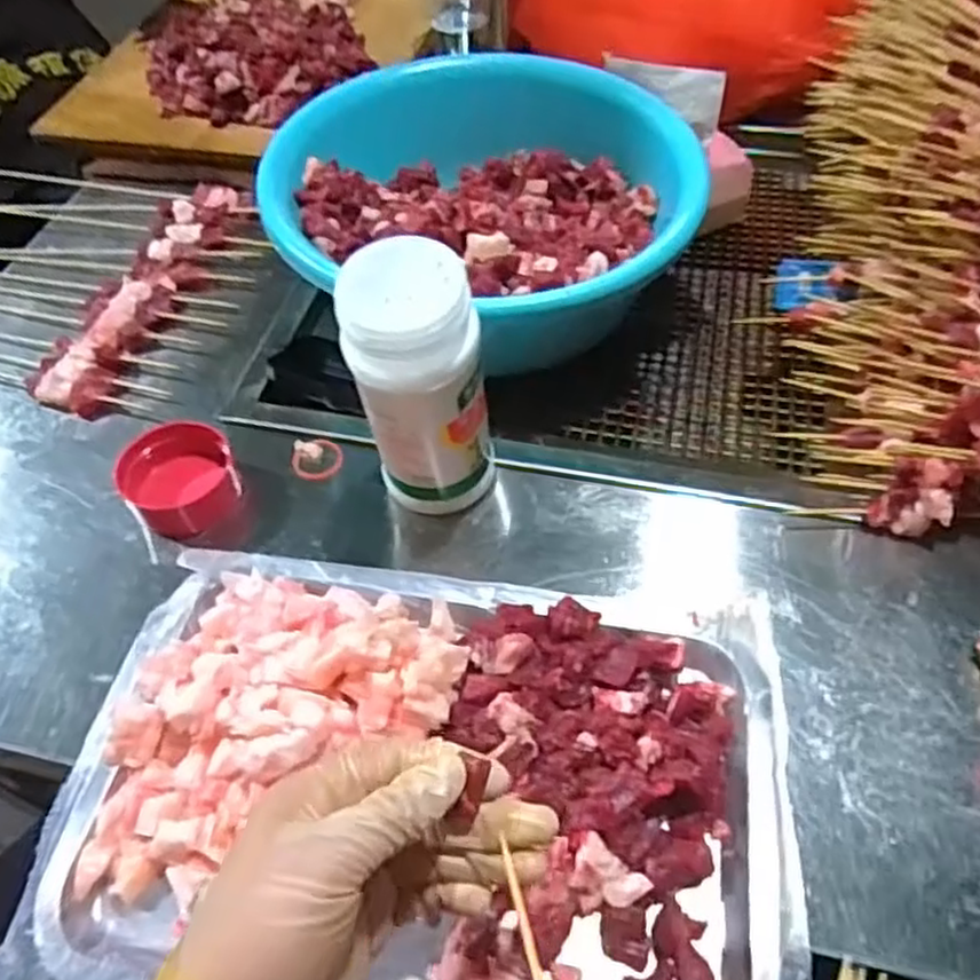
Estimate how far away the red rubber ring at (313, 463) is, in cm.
50.5
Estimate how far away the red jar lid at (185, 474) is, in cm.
48.4
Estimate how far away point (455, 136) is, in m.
0.54
